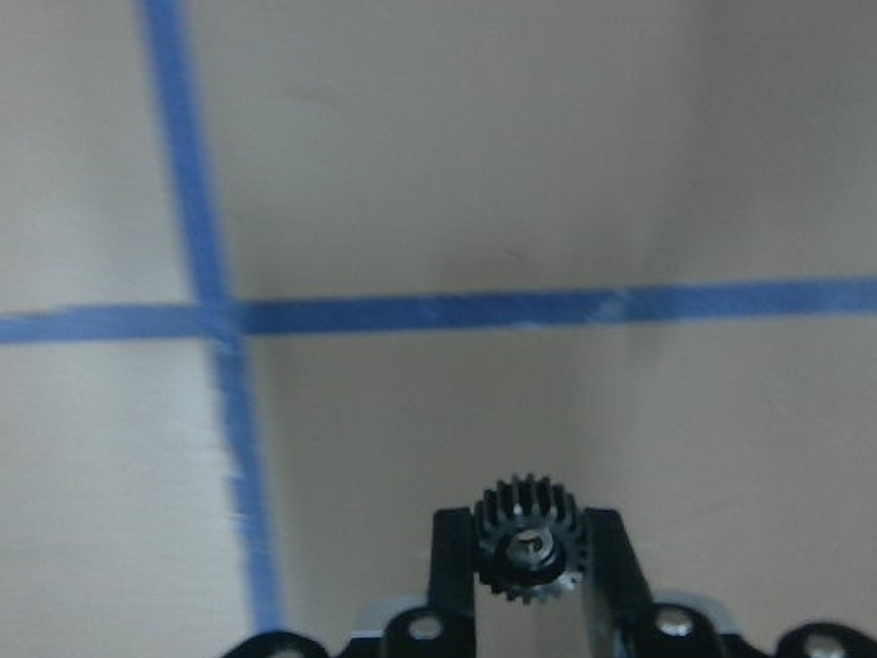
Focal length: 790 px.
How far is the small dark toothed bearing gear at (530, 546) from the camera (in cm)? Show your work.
Physical size ≈ 2.2 cm
Edges: (528, 476), (532, 599)
Apparent size = √((532 - 528)² + (599 - 476)²) = 123 px
Depth = focal length × physical size / apparent size = 790 × 2.2 / 123 = 14.1 cm
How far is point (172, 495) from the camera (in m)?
0.226
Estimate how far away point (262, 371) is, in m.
0.215
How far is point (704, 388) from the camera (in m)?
0.217
